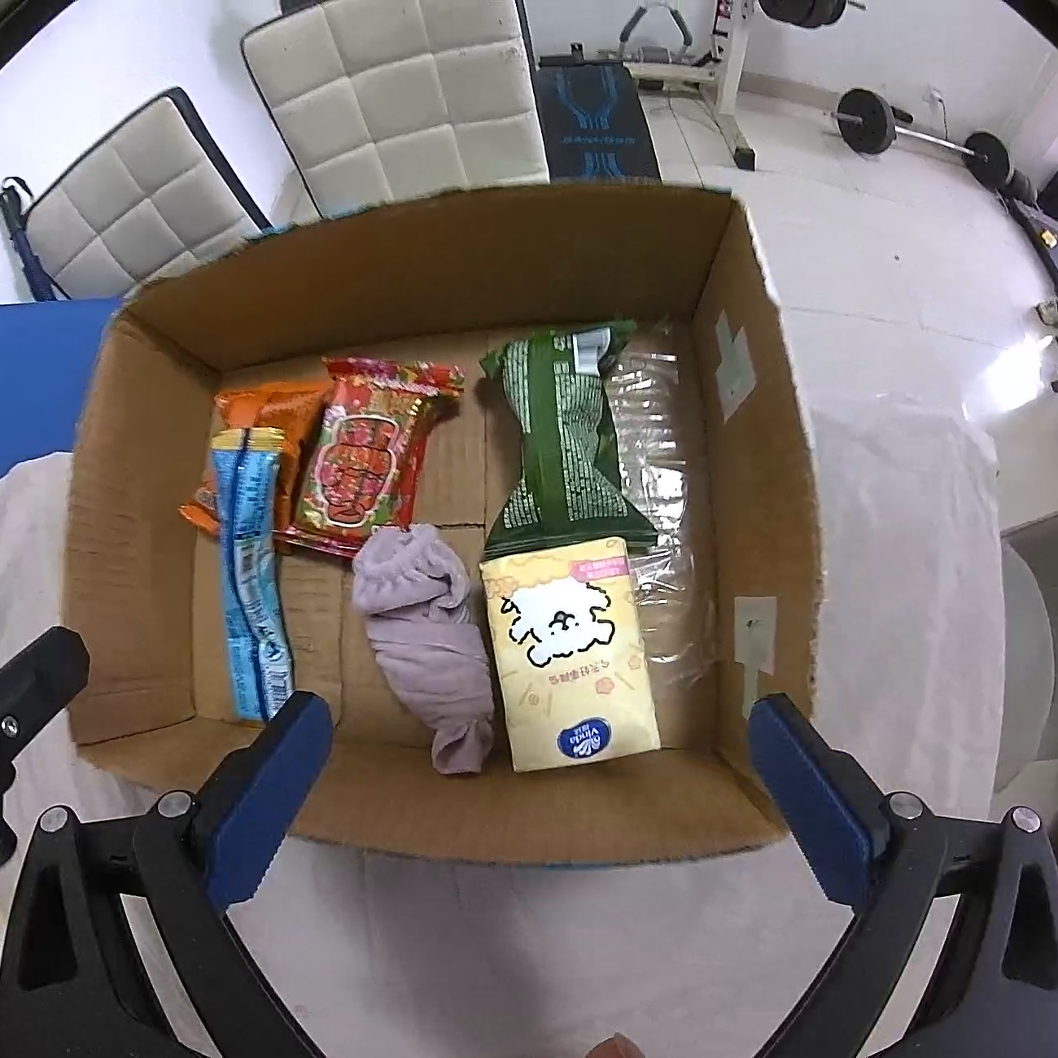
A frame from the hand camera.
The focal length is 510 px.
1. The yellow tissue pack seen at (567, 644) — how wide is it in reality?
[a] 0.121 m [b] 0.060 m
[b]
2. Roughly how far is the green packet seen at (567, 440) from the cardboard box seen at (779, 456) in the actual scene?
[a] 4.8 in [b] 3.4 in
[b]
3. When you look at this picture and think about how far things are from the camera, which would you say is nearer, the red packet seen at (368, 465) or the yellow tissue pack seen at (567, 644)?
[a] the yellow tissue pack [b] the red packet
[a]
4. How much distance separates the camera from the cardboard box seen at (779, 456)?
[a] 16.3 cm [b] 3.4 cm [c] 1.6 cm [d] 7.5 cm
[a]
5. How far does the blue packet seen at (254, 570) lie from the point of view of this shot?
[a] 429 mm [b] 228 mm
[b]
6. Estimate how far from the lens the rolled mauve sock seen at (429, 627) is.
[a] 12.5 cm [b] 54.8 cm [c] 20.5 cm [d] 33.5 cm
[c]
